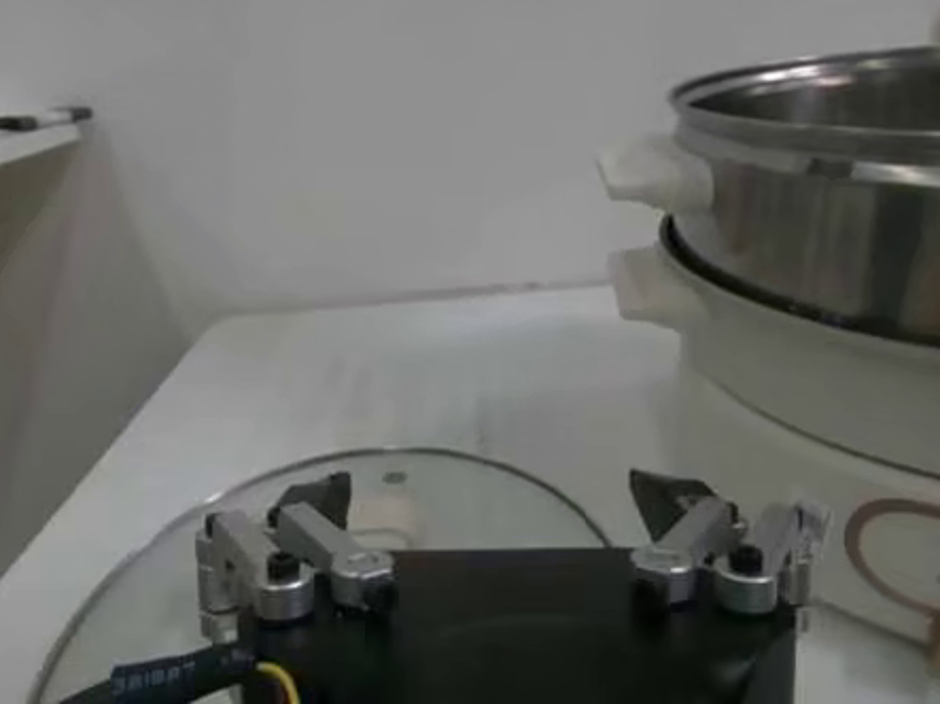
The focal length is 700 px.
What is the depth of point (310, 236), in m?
0.70
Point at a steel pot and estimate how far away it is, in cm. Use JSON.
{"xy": [890, 189], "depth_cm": 23.0}
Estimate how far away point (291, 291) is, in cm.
72.1
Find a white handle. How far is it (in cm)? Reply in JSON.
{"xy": [658, 177], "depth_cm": 30.8}
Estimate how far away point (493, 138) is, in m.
0.65
